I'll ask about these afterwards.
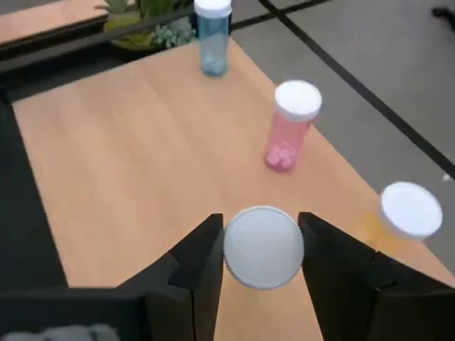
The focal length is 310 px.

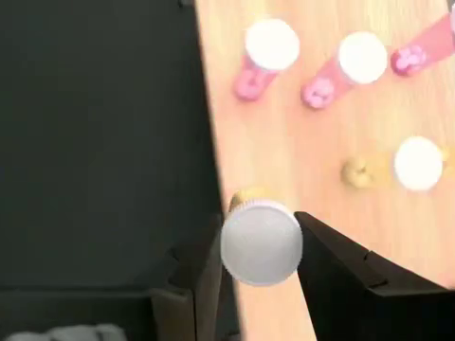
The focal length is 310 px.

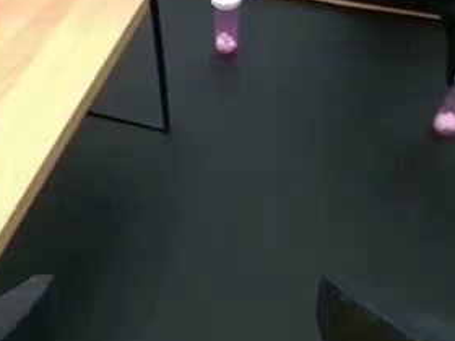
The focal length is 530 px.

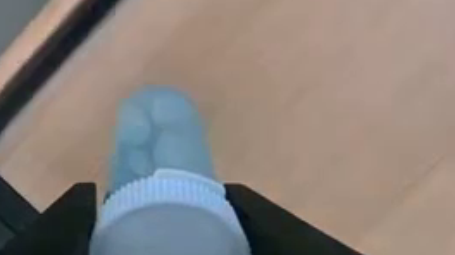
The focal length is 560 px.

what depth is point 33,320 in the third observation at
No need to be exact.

0.08 meters

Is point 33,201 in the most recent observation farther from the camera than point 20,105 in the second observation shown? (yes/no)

No

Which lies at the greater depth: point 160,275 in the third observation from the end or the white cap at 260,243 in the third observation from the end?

The white cap at 260,243 in the third observation from the end

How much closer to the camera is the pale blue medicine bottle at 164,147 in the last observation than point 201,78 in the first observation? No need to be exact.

0.14 meters

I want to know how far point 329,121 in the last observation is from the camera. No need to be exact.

0.15 meters

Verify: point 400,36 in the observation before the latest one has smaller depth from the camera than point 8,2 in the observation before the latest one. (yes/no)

No

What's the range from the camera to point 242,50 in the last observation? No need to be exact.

0.14 meters

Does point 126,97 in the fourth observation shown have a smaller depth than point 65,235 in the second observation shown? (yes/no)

Yes

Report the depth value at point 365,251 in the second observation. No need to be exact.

0.07 meters

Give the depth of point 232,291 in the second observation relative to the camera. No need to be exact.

0.34 meters

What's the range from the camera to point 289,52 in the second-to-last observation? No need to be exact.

0.54 meters

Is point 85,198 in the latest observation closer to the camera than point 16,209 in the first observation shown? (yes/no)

Yes

